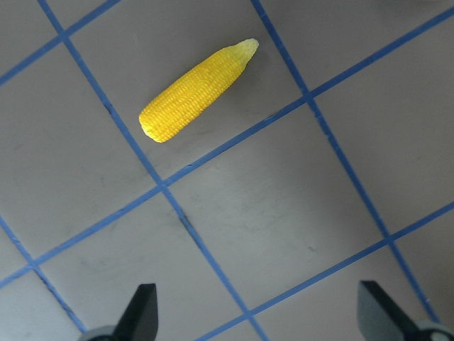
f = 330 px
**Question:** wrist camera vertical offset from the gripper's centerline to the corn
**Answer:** up 118mm

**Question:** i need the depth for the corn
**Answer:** 407mm

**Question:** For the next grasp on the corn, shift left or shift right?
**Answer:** left

